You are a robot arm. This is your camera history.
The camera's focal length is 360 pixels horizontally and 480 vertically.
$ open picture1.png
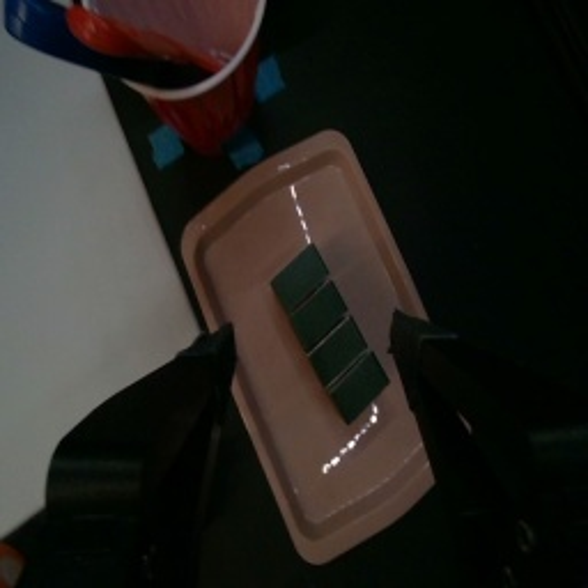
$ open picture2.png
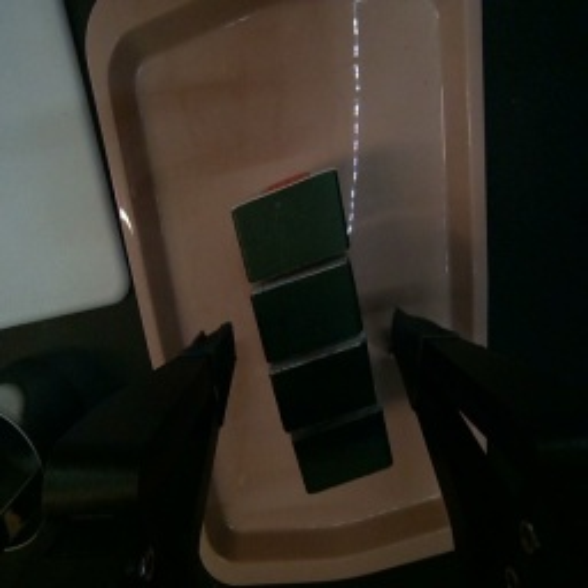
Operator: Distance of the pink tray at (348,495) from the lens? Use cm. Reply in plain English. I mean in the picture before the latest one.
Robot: It's roughly 27.0 cm from the lens.
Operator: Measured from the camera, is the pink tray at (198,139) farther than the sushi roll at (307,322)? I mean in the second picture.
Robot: yep
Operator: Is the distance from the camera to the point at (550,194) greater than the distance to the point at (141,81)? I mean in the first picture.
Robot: yep
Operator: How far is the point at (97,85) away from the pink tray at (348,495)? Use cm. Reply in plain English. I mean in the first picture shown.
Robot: approx 32.6 cm
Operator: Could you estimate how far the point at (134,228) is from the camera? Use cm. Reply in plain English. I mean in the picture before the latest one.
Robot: It's roughly 29.2 cm from the lens.
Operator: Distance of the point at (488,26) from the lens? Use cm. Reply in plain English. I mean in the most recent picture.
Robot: The camera is 14.9 cm from the point at (488,26).
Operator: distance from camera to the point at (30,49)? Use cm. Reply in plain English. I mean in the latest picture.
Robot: About 15.0 cm from the camera.
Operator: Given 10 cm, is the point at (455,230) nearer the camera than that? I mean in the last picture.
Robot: nope
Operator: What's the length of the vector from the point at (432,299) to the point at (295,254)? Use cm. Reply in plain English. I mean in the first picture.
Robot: That's roughly 11.5 cm.
